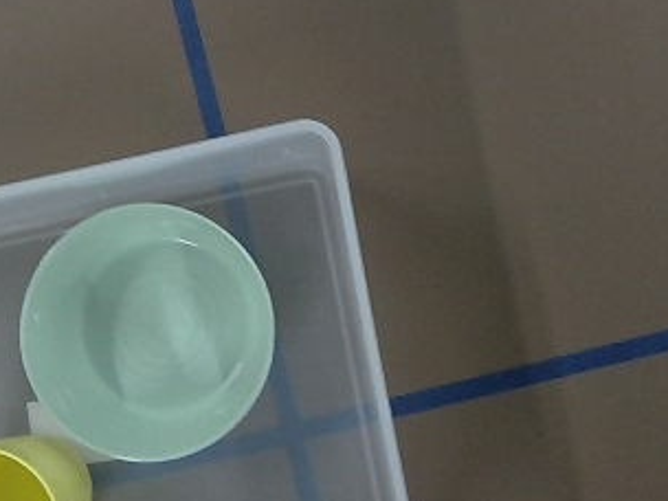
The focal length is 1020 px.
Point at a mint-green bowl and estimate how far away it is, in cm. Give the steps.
Position in the image: (148, 308)
Edge pixels: (58, 242), (237, 420)
Apparent size = √((237 − 58)² + (420 − 242)²) = 252 px
Physical size ≈ 12.3 cm
Depth = focal length × physical size ÷ apparent size = 1020 × 12.3 ÷ 252 = 49.8 cm
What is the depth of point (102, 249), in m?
0.52
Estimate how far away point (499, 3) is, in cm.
49.8
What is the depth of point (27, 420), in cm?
52.2
